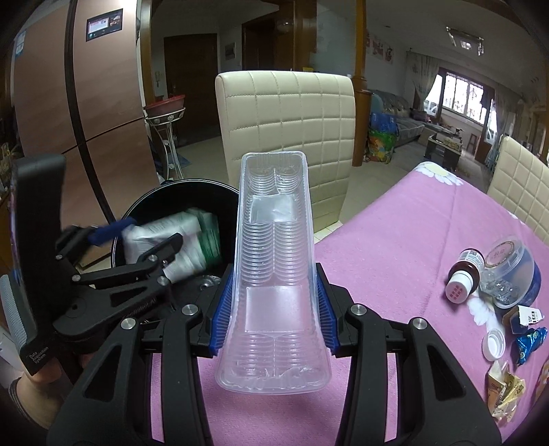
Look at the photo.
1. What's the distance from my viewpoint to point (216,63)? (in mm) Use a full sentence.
The estimated depth of point (216,63) from the camera is 3125 mm.
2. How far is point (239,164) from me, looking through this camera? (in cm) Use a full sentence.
The estimated depth of point (239,164) from the camera is 42.3 cm.
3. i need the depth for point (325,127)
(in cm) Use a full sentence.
Point (325,127) is at a depth of 50.6 cm.
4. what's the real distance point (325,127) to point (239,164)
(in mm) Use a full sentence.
The vector from point (325,127) to point (239,164) has a length of 257 mm.
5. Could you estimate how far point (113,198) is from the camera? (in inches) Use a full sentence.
From the lens, point (113,198) is about 41.0 in away.
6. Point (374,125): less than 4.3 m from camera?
yes
